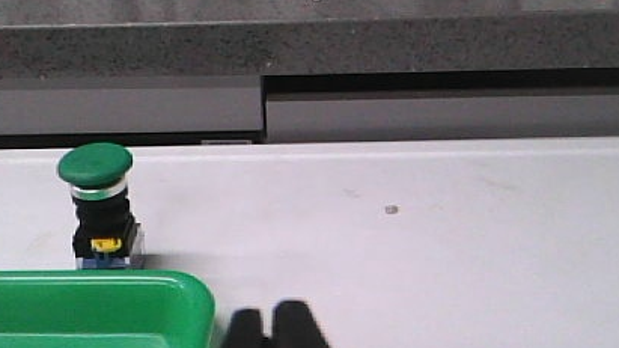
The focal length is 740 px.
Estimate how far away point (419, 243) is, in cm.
43.4
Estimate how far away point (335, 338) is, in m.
0.368
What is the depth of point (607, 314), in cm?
37.5
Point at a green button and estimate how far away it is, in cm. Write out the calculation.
Position in the image: (92, 164)
Endpoints: (59, 165), (131, 165)
Span in pixels = 131 - 59 = 72 px
Actual span ≈ 3.6 cm
Depth = focal length × actual span / span in pixels = 740 × 3.6 / 72 = 37.0 cm
